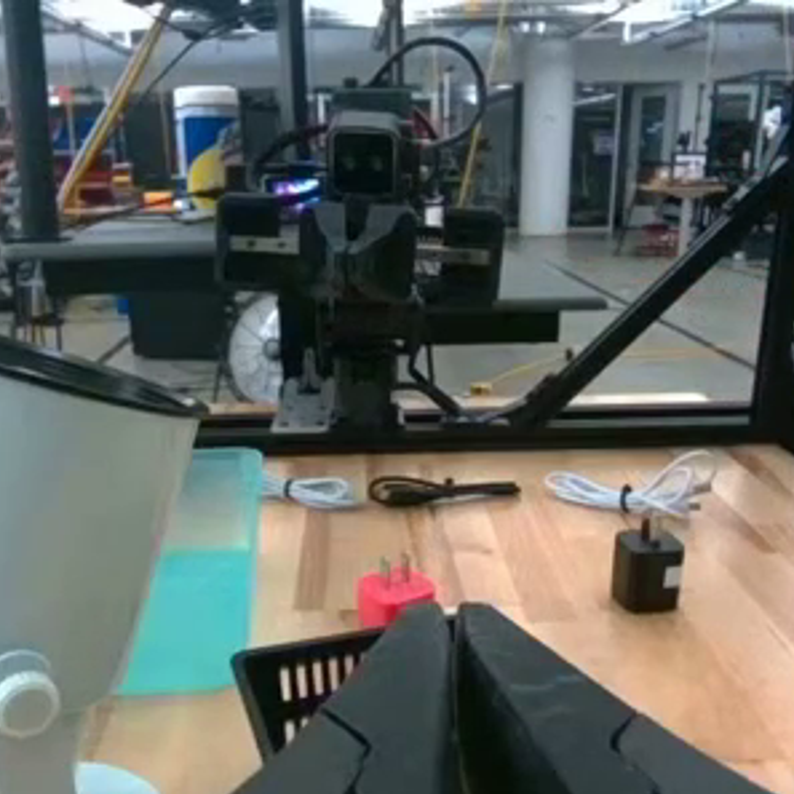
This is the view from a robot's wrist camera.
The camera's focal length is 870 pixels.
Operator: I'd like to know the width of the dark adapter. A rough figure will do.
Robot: 4 centimetres
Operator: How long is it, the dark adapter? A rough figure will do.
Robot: around 5 centimetres
